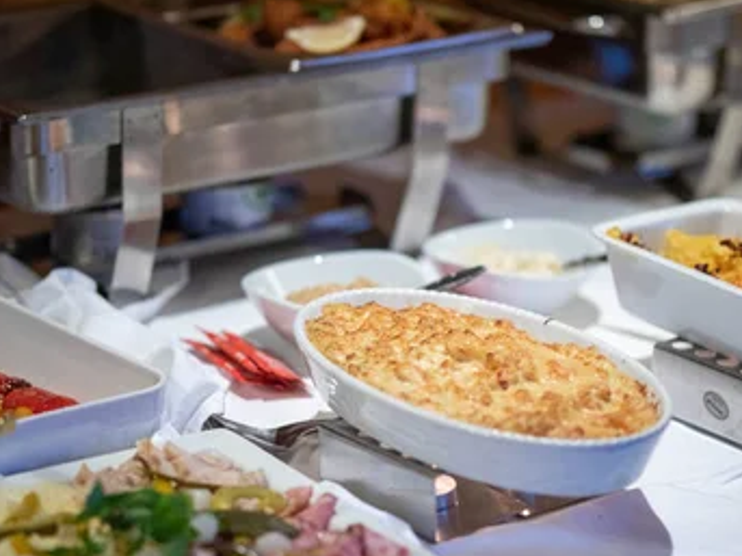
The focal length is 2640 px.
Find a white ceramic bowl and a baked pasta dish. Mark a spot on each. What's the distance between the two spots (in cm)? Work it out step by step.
White ceramic bowl: at (483, 442), depth ≈ 184.3 cm
Baked pasta dish: at (483, 373), depth ≈ 195.9 cm
Difference across the image ≈ 4.7 cm
Depth difference = 195.9 - 184.3 = 11.6 cm
Straight-line distance = √(difference across the image² + depth difference²) = √(4.7² + 11.6²) = 12.5 cm
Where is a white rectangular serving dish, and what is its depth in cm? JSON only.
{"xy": [277, 479], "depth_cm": 191.5}
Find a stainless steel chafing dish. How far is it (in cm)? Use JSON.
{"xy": [167, 107], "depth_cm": 232.0}
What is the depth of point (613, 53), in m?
2.704
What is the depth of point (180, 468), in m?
1.898
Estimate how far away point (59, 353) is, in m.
2.134
